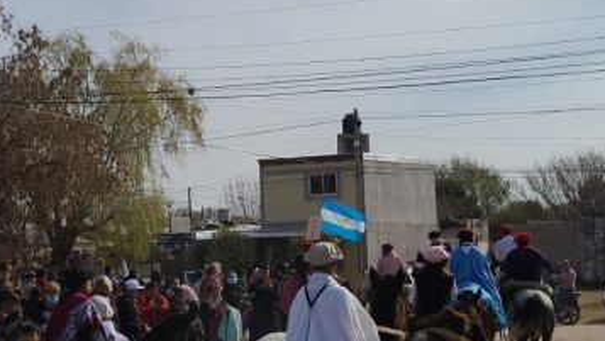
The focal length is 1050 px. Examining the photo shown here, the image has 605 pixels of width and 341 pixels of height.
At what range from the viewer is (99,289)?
13.3 meters

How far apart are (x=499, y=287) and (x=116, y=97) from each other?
93.3 ft

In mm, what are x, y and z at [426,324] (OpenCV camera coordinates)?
(1262, 1571, 10706)

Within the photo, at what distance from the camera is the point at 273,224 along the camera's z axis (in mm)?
48959

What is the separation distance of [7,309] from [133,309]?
2248mm

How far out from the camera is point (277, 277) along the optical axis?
24323mm

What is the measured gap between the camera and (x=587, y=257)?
1778 inches

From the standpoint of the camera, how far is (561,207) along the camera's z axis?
243 ft

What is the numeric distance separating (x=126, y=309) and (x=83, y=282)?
18.6 ft

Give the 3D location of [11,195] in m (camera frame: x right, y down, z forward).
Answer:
(-7.54, 0.65, 27.29)

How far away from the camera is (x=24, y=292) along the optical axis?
19.8m

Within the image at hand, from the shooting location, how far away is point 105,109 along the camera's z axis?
1646 inches

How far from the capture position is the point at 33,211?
29313 millimetres

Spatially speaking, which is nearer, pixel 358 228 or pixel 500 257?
pixel 500 257

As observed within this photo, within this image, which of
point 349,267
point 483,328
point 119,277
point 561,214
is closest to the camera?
point 483,328

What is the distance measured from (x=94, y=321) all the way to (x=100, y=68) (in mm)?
33986

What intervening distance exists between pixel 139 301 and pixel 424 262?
26.8 ft

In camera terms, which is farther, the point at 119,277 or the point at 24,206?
the point at 24,206

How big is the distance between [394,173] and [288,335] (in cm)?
4193

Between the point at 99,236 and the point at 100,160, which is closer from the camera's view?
the point at 100,160

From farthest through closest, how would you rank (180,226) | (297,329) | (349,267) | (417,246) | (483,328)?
(180,226), (417,246), (349,267), (483,328), (297,329)

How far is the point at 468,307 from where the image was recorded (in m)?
11.5

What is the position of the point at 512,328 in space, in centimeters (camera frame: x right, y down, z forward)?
(303, 227, 1510)
